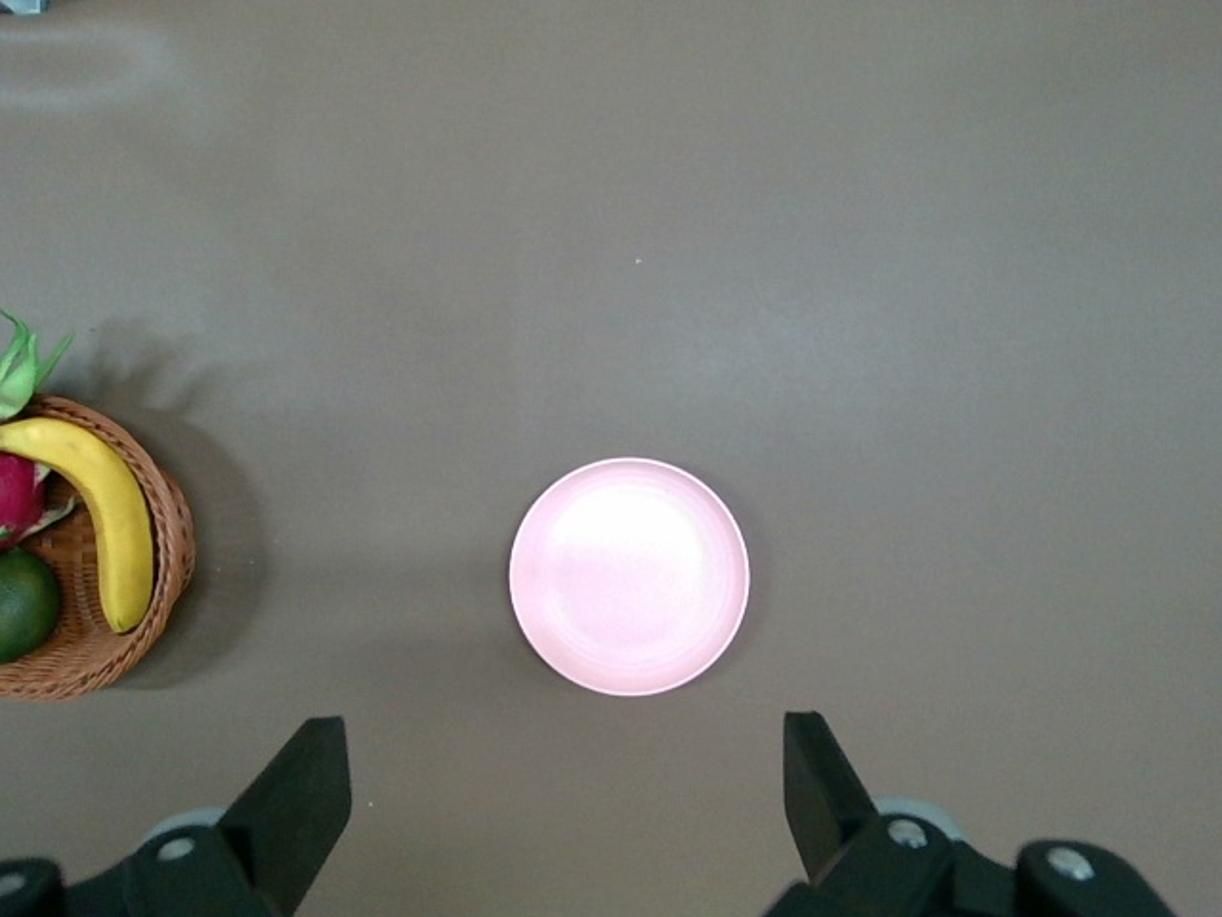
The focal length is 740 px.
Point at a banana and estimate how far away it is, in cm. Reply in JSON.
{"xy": [48, 440], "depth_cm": 56.1}
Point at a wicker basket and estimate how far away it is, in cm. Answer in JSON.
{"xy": [83, 658], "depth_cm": 62.3}
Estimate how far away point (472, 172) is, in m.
0.626
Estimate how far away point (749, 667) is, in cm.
62.9
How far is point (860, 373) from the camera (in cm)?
61.6
